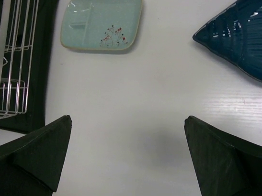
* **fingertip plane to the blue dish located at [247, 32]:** 17.6 cm.
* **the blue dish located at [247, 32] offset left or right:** 18.5 cm to the right.
